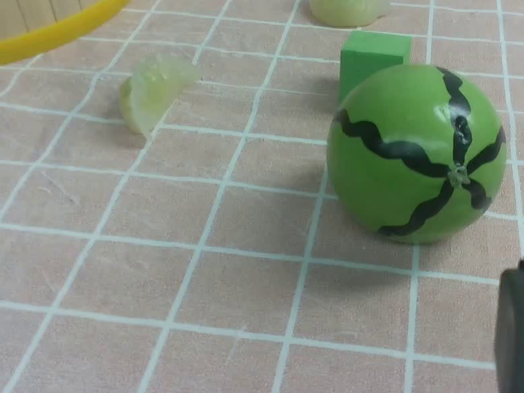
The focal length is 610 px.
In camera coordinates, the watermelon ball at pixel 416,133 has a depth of 232 mm.
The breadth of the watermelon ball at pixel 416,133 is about 73 mm.
